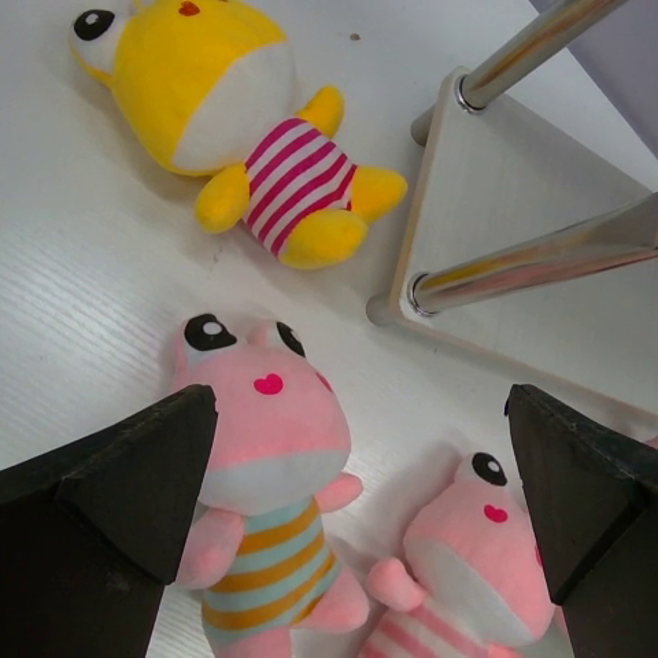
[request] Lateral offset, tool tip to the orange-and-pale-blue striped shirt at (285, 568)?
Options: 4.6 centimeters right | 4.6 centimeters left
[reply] 4.6 centimeters left
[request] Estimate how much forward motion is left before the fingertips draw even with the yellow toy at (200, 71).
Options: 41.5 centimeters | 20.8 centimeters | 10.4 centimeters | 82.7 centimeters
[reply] 20.8 centimeters
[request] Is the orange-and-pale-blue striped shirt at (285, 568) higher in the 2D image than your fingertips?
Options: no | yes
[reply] no
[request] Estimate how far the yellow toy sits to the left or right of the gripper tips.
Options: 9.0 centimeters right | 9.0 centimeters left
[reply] 9.0 centimeters left
